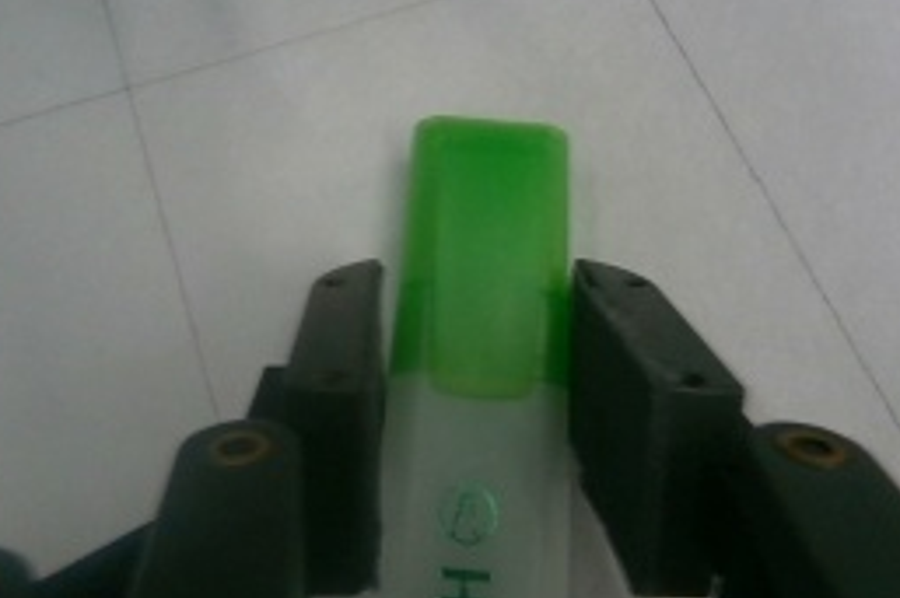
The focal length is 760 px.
Say the depth of the green highlighter. Report lengths in millimetres.
Answer:
Its depth is about 86 mm.
Find the real distance, not the image one, between the translucent green cap at (485, 288) and the green highlighter at (474, 575). Report lengths in millimetres.
Answer:
My estimate is 32 mm.
To pick up the translucent green cap, how wide is it across? Report lengths in millimetres.
Answer:
I'd say 19 mm.
From this vantage point, how far off is the translucent green cap? Report lengths in millimetres.
Answer:
Its depth is about 87 mm.
